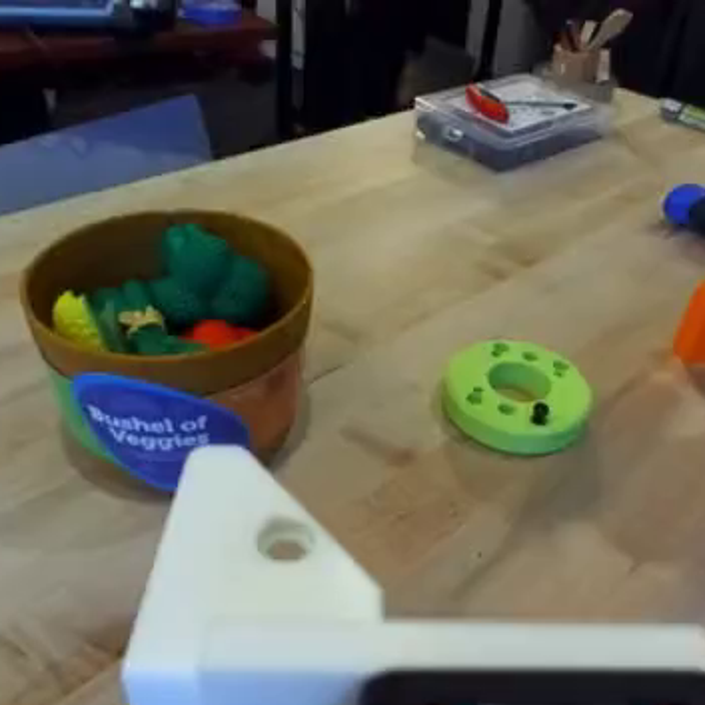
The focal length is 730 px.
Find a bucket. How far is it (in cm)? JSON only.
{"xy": [246, 376], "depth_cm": 32.8}
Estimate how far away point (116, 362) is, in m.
0.303
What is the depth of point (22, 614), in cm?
31.3
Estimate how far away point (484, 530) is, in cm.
37.0
